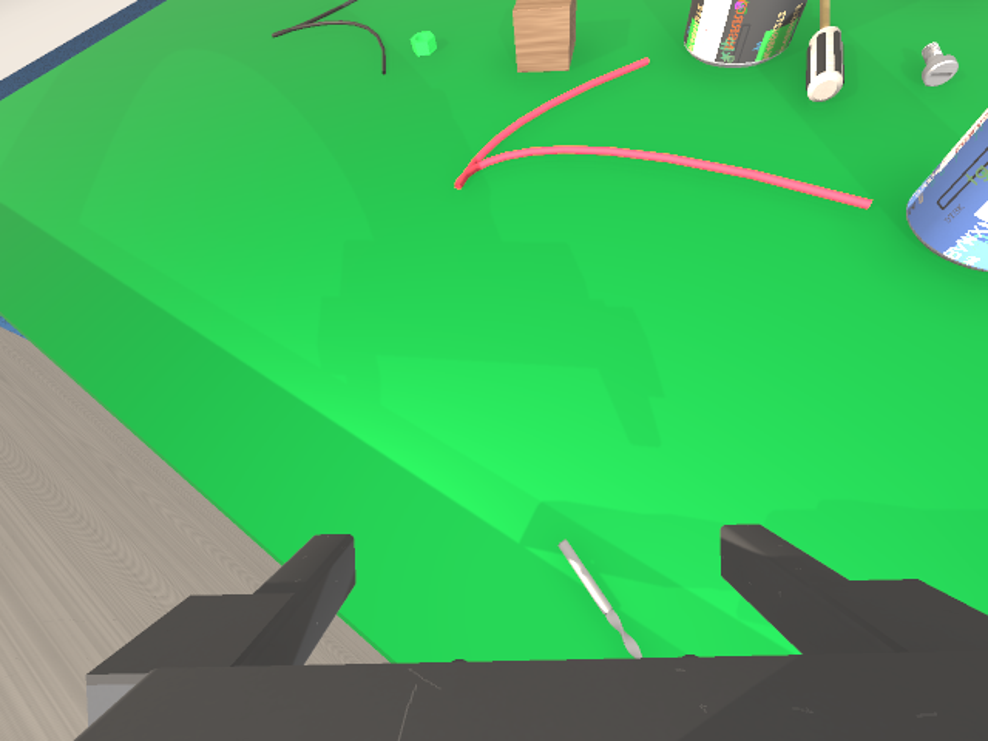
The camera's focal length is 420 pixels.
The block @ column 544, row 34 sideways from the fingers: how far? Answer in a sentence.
The TCP must translate sideways to align with the block @ column 544, row 34, by 2 cm to the right.
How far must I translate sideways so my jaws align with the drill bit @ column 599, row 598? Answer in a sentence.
I need to move sideways to line up with the drill bit @ column 599, row 598, and the move is 3 cm to the right.
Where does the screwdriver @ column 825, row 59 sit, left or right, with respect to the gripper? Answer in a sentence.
The screwdriver @ column 825, row 59 lies to the gripper's right.
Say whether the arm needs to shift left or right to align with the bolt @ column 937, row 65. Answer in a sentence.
The lateral correction needed for the bolt @ column 937, row 65 is to the right.
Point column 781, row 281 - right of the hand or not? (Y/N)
Y
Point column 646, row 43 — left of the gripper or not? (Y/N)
N
